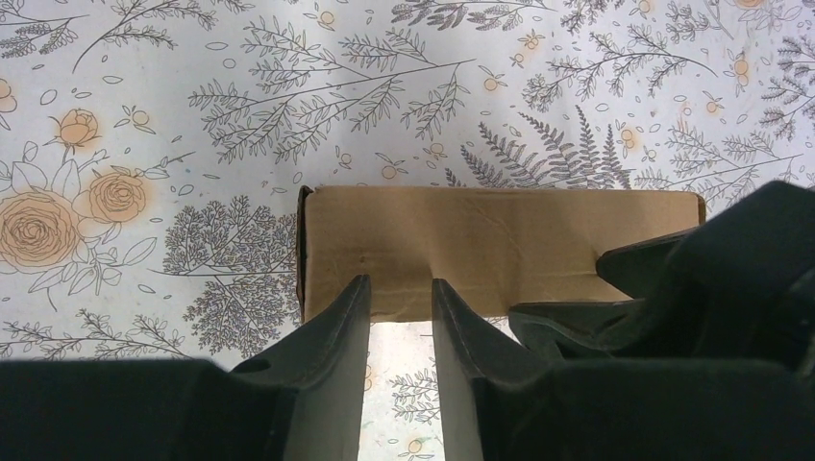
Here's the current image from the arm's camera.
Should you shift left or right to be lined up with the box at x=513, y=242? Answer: Right
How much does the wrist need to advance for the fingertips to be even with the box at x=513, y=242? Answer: 2.5 centimetres
